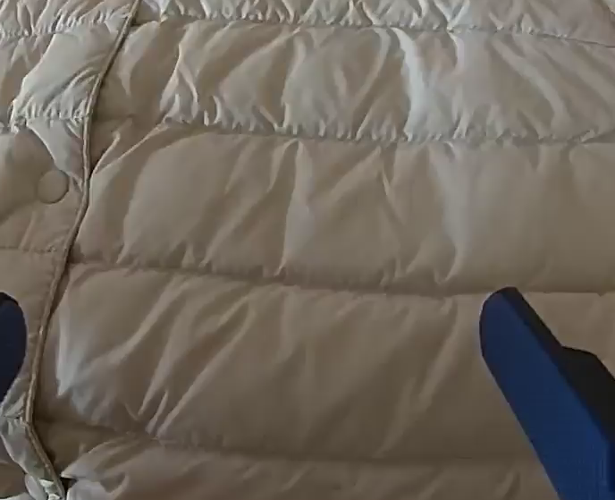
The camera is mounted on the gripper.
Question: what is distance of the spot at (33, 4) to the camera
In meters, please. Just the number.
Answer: 0.180

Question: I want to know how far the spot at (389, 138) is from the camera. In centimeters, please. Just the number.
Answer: 15.0

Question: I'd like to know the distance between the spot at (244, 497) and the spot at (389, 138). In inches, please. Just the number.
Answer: 4.0

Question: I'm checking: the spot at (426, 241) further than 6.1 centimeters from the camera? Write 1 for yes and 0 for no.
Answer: 1

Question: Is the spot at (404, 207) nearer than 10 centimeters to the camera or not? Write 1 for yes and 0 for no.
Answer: 0

